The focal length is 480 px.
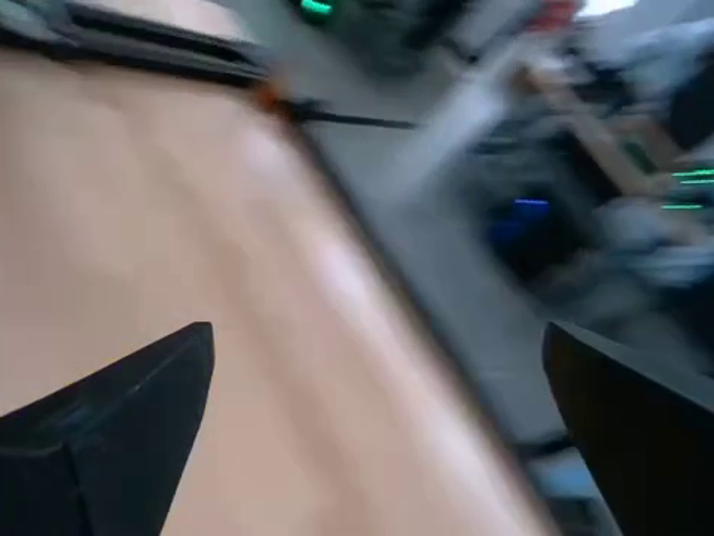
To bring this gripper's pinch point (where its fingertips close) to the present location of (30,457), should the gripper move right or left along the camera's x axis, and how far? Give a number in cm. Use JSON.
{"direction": "left", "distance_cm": 4.2}

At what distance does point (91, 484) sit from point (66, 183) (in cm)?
39.6

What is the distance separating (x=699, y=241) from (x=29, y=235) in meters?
3.31

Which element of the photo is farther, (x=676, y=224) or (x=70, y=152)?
(x=676, y=224)

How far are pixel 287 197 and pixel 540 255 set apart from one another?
263.6 cm

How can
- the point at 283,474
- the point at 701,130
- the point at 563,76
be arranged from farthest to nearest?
the point at 563,76 → the point at 701,130 → the point at 283,474

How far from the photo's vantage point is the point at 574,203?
277.0 centimetres

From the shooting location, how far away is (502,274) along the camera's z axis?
2.83 metres

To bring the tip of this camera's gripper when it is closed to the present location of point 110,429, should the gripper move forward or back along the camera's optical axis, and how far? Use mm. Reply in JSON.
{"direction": "back", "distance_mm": 43}

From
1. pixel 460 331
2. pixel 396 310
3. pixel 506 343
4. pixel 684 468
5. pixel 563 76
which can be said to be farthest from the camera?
pixel 563 76

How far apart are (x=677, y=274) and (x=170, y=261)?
3.23 meters

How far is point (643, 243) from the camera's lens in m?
2.91

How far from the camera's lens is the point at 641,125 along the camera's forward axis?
2843 millimetres

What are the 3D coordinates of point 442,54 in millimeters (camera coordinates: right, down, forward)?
(723, -1816, 4132)

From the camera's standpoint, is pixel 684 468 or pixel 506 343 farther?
pixel 506 343

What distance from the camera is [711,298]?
110.76 inches

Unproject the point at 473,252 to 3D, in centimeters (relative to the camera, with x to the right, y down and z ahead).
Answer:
(65.4, -8.9, 275.9)

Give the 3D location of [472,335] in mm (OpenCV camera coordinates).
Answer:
(528, 311, 2255)

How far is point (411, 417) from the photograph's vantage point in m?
0.48

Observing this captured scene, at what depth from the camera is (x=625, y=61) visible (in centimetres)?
284.5

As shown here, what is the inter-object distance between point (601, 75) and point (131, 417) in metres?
3.40

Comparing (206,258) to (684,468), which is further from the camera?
(206,258)

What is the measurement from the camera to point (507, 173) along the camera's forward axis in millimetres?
3231

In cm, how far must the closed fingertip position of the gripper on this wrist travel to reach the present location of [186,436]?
4.4

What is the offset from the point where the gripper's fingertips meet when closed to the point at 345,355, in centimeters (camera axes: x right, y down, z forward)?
(-1.7, 6.7, 36.5)

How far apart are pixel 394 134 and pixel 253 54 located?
241.3 cm

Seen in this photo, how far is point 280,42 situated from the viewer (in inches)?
109.49
